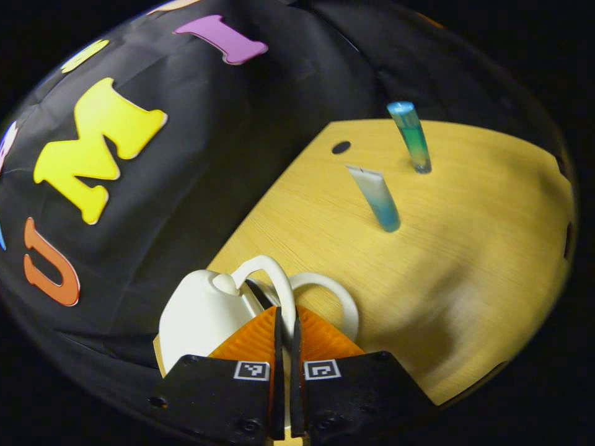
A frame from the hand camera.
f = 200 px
[request] Which is farther from the spot the photo was taken from, point (x=308, y=290) or point (x=172, y=184)? Reply in plain English.
[reply] Looking at point (x=308, y=290) and point (x=172, y=184), the one further back is point (x=172, y=184).
[request] Which is the more faraway one, point (x=243, y=256) or point (x=377, y=290)? Reply in plain English.
[reply] Of point (x=243, y=256) and point (x=377, y=290), the camera is farther from point (x=243, y=256).
[request] For this image, determine the depth of point (x=412, y=196). In inches, please. Reply in plain English.
[reply] From the viewpoint of this photo, point (x=412, y=196) is 10.9 inches away.
[request] Depth of point (x=240, y=124) from the viewer? In inches, please. Reply in plain English.
[reply] The distance between the lens and point (x=240, y=124) is 18.5 inches.
[request] Under 8 inches from the camera, point (x=318, y=211)? Yes or no?
[reply] No.
[request] need distance point (x=243, y=256) to point (x=318, y=211)
In inches, please. Reply in plain English.
[reply] The estimated distance from point (x=318, y=211) to point (x=243, y=256) is 7.9 inches.
